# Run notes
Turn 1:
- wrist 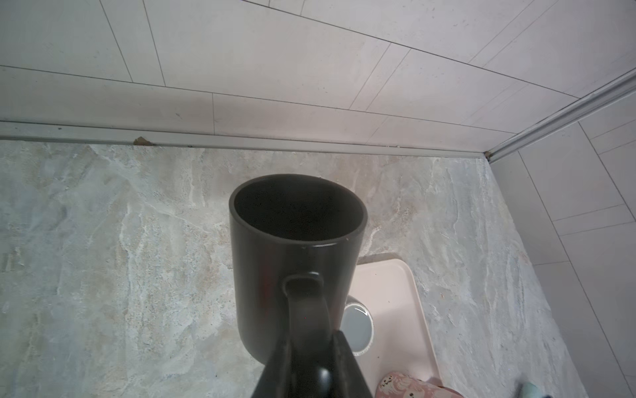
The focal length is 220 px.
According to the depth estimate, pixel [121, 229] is 299 mm from the camera.
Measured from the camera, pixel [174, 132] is 383 mm away.
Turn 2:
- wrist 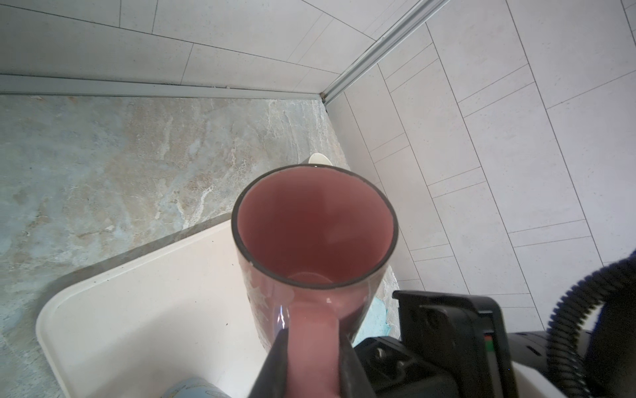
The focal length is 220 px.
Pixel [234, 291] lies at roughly 365 mm from the camera.
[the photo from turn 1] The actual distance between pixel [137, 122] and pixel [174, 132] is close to 51 mm.
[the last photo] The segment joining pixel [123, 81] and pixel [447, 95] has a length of 687 mm.
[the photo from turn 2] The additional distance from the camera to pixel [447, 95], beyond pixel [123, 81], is 208 mm.
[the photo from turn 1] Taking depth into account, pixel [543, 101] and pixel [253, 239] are 724 mm apart.
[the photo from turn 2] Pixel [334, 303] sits 91 mm from the camera.
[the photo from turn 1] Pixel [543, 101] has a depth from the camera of 499 mm.
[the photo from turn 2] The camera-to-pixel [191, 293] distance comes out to 325 mm.
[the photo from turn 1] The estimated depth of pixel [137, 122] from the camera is 352 mm.
